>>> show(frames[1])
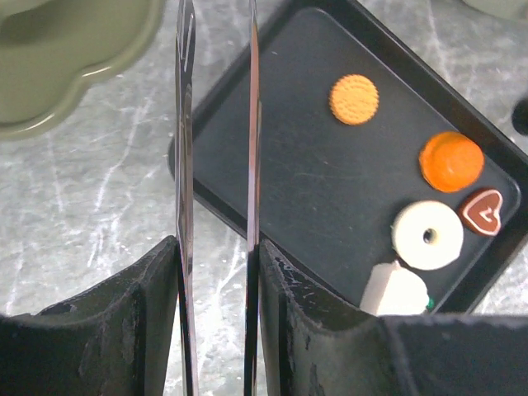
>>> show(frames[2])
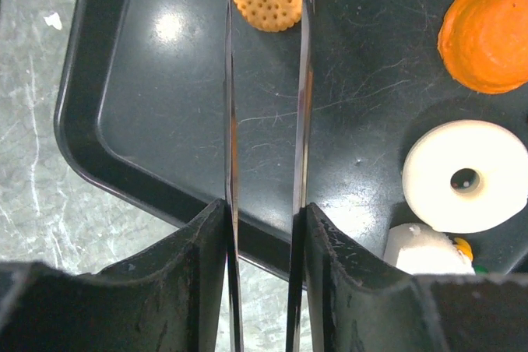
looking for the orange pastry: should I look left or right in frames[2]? right
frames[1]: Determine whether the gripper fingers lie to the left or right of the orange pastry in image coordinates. left
